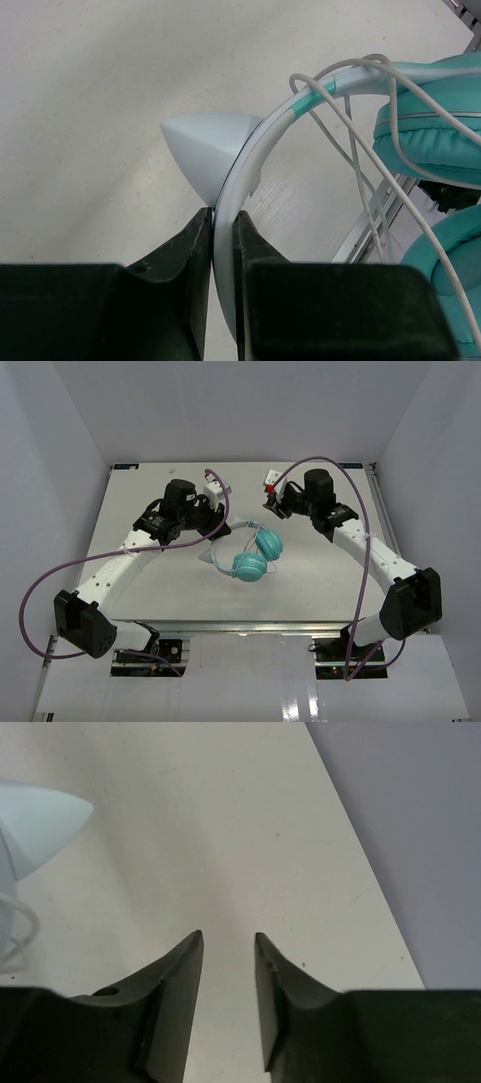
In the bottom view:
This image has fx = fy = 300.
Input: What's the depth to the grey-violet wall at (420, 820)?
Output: 453 mm.
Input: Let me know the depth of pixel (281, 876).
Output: 458 mm.
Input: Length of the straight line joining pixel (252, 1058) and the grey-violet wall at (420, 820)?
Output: 429 mm.
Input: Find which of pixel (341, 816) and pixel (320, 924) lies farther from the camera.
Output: Pixel (341, 816).
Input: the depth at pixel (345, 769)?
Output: 543 mm.
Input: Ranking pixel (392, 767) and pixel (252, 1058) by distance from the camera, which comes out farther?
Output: Pixel (392, 767).
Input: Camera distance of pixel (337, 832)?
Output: 528 mm.
